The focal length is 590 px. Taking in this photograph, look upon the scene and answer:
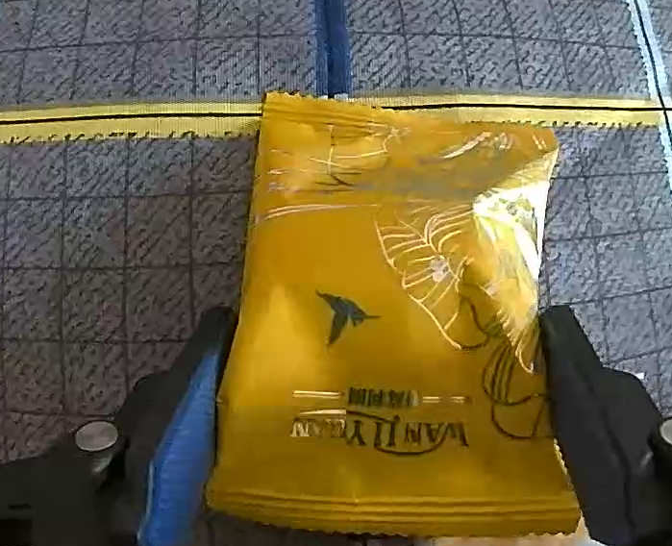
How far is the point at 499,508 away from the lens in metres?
0.10

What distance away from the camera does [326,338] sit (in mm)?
107

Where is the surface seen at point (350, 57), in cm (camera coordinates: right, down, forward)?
(0.3, -5.5, 14.5)

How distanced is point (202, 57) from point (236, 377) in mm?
82

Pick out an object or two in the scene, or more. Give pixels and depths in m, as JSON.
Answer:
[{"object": "yellow snack packet", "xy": [392, 332], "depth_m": 0.107}]

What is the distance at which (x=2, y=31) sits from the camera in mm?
135

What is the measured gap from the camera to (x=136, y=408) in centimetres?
8.9

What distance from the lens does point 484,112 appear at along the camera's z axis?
14.7 cm

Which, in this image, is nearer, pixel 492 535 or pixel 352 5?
pixel 492 535

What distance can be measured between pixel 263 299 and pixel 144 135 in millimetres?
56

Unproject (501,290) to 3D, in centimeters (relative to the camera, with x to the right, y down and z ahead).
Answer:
(3.1, 0.4, 10.9)

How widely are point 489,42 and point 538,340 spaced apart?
0.290ft

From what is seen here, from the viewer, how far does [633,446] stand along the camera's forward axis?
7.5cm

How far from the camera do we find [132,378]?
12.8cm

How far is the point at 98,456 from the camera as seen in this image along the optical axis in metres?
0.08

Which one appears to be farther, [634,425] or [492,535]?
[492,535]

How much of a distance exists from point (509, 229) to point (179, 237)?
0.07 m

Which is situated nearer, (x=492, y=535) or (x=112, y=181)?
(x=492, y=535)
